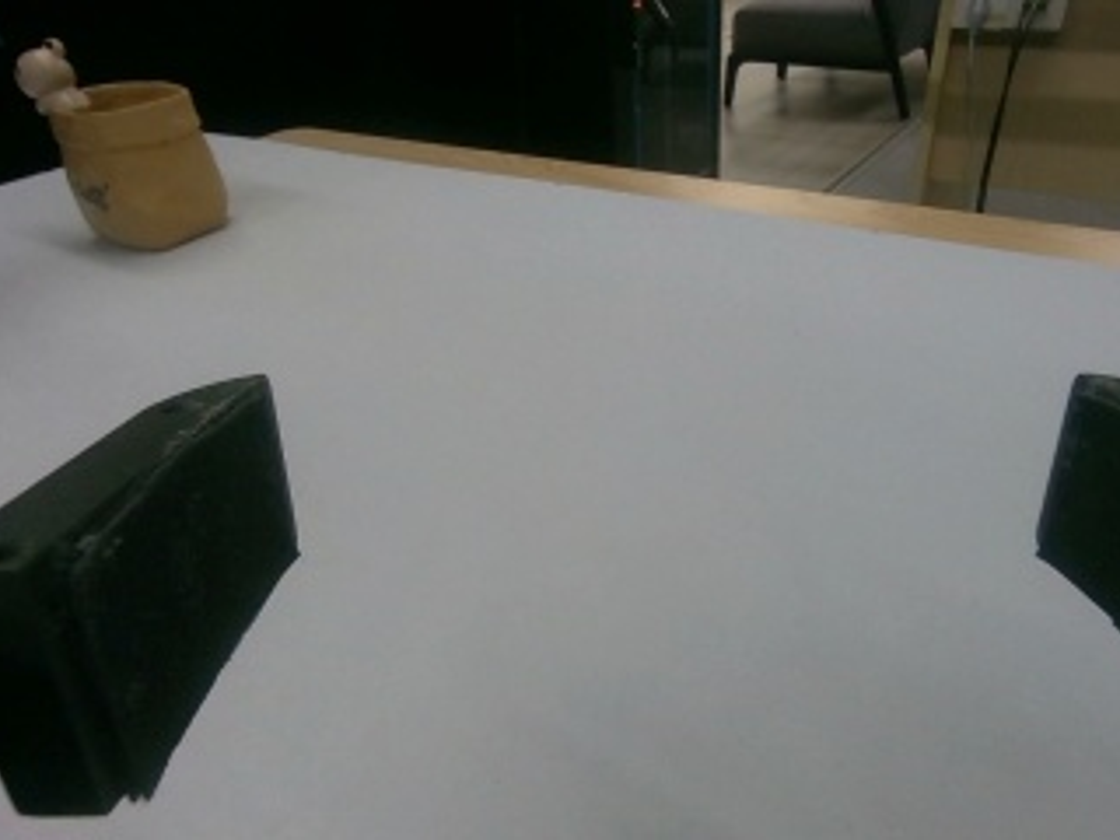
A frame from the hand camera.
The real-world width of the tan cup is close to 7.5 cm.
From the viewpoint of this photo, the tan cup is 40.2 cm away.
